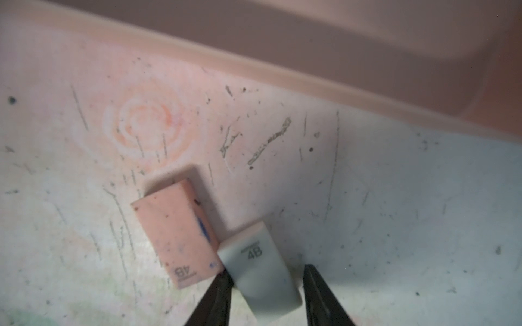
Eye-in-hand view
Operator: Should the camera pan left to bring the speckled pink eraser at pixel (171, 215) to the centre of the shot?
A. yes
B. no
Robot: A
Operator: A puck slides from the speckled pink eraser at pixel (171, 215) horizontally toward the left border of the image. Will it go over the image's central vertical line?
A. yes
B. no
Robot: B
